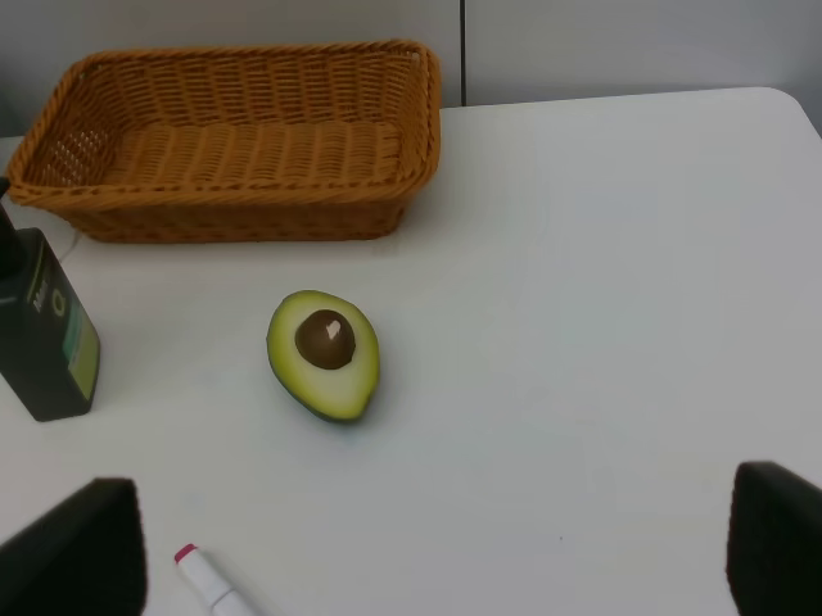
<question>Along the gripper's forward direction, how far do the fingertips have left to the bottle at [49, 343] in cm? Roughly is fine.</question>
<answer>Approx. 29 cm</answer>
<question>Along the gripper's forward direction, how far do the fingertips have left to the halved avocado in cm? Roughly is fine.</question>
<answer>Approx. 30 cm</answer>
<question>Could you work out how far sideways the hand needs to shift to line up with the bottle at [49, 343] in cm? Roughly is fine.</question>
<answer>Left by 20 cm</answer>
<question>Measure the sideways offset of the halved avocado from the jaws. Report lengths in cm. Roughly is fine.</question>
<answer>Left by 5 cm</answer>
